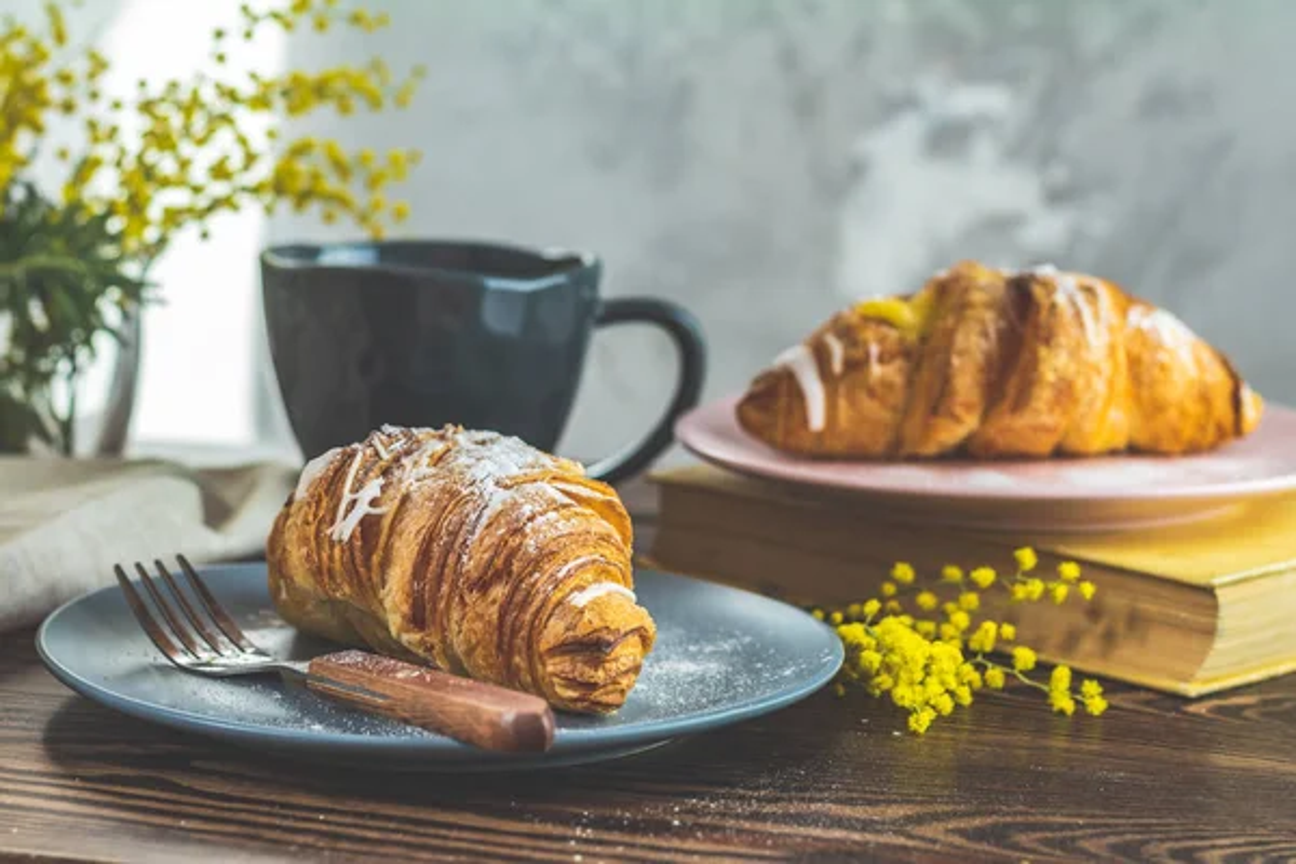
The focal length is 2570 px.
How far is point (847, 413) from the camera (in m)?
0.849
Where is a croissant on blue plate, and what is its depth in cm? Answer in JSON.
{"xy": [465, 564], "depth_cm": 64.7}
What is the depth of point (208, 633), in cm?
69.0
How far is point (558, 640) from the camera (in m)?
0.626
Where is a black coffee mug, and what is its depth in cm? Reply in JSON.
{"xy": [452, 340], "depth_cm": 82.5}
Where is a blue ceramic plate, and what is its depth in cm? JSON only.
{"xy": [290, 720], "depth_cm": 62.5}
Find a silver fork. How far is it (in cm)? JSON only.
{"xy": [333, 672], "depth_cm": 63.0}
